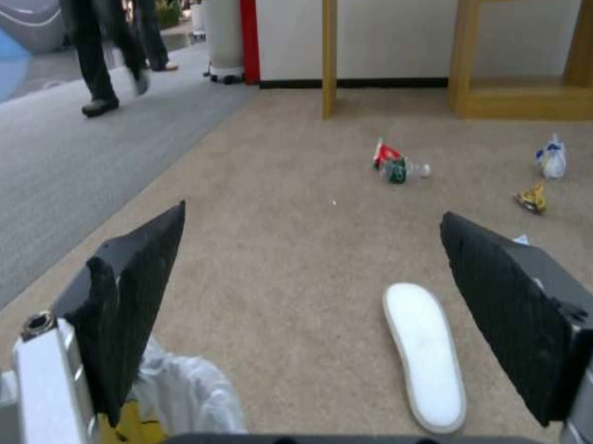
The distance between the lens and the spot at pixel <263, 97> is 210.7 centimeters.
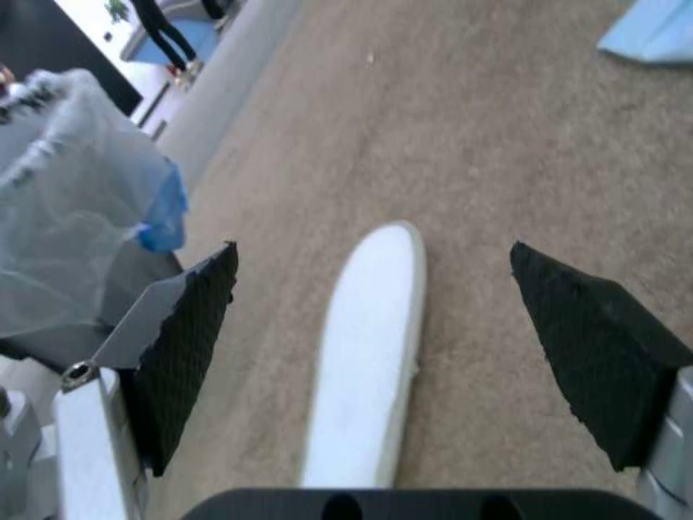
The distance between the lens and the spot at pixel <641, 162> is 20.8 centimeters.
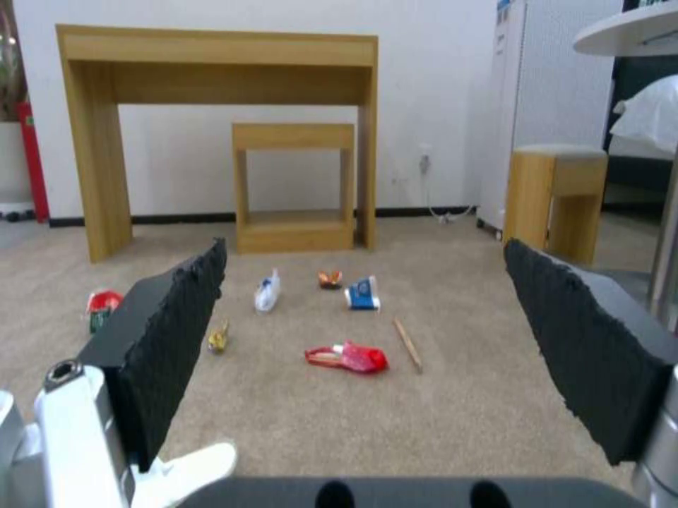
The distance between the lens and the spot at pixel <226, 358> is 92.8 centimeters.
